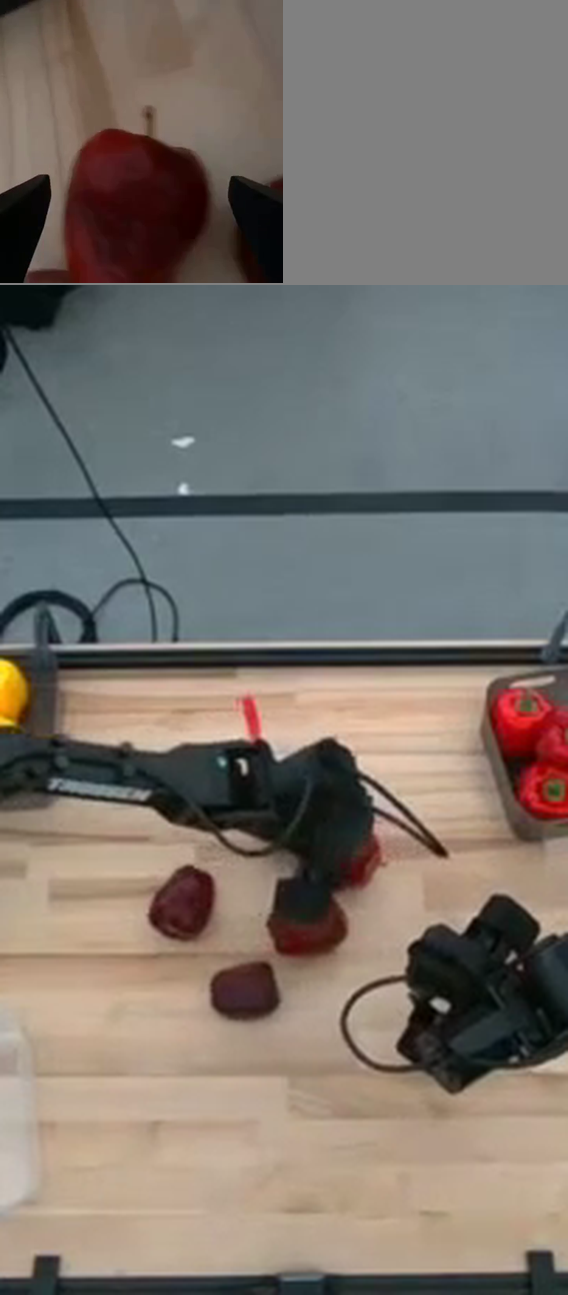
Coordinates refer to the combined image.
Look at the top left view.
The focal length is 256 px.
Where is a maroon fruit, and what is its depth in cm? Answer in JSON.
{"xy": [135, 205], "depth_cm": 10.7}
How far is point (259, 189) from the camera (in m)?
0.090
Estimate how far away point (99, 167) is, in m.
0.112
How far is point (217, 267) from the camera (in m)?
0.155
